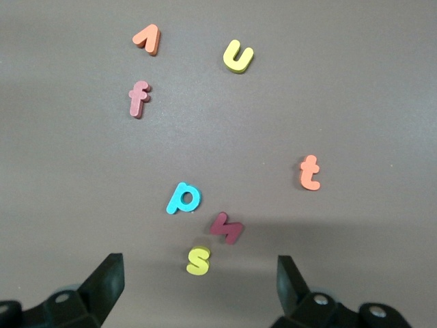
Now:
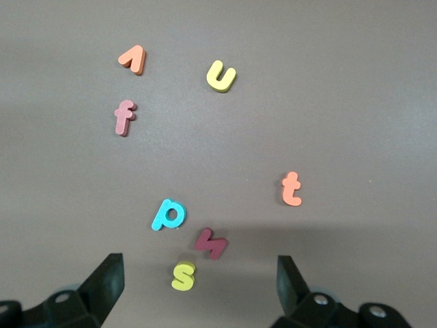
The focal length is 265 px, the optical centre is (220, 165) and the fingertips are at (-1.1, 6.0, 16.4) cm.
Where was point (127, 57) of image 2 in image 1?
[141, 37]
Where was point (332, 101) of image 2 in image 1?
[352, 82]
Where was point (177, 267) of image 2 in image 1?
[192, 251]
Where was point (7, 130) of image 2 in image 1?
[19, 112]
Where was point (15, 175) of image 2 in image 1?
[28, 158]
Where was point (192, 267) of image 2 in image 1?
[207, 251]
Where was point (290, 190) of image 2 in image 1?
[308, 174]
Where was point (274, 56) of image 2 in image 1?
[293, 35]
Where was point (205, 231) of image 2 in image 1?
[220, 216]
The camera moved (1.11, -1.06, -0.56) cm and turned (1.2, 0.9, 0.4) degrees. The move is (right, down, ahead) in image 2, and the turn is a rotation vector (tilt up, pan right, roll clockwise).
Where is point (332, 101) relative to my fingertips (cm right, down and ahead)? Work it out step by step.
Match in image 1: (352, 82)
Lens distortion: small, but there's too little parallax to triangulate reliably
Depth: about 25.1 cm
Right of the camera = (x - centre x) * depth / focal length = (332 - 220) * 25.1 / 265 = 10.6 cm
Down from the camera = (y - centre y) * depth / focal length = (101 - 165) * 25.1 / 265 = -6.1 cm
From the fingertips = (right, down, depth) - fingertips = (10.6, -6.1, 25.1) - (-1.1, 6.0, 16.4) = (11.7, -12.1, 8.7) cm
Between the fingers? no
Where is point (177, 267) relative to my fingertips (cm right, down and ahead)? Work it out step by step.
Match in image 1: (192, 251)
Lens distortion: small
Without the rotation = (192, 251) rotated by (-1.2, -0.9, -0.4) degrees = (188, 258)
Disparity in x = 188 - 177 = 11 px
Pixels from centre = 188 - 220 = -32 px
Depth = (focal length * move right - pixels from centre * move ahead) / disparity = (265 * 1.11 - (-32) * (-0.56)) / 11 = (294.15 - 17.92) / 11 = 276.23 / 11 = 25.1 cm
Right of the camera: about -4.0 cm
Down from the camera: about 9.8 cm
From the fingertips = (right, down, depth) - fingertips = (-4.0, 9.8, 25.1) - (-1.1, 6.0, 16.4) = (-2.9, 3.8, 8.7) cm
Between the fingers? no
